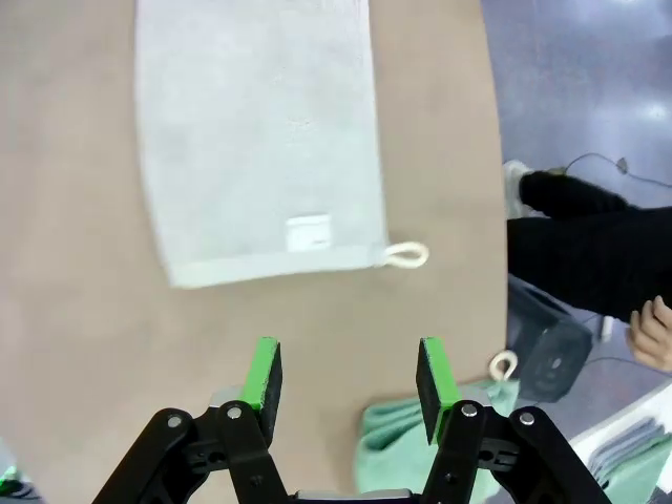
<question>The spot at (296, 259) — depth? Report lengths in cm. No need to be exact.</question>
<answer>30 cm</answer>
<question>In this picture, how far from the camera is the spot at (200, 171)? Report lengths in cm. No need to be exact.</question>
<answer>27 cm</answer>
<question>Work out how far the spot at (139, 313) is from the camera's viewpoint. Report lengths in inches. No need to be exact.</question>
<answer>11 in</answer>
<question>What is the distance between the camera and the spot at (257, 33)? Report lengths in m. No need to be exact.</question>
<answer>0.25 m</answer>
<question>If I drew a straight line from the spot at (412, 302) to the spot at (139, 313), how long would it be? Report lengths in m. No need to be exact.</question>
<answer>0.23 m</answer>
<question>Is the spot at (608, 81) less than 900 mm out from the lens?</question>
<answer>nope</answer>
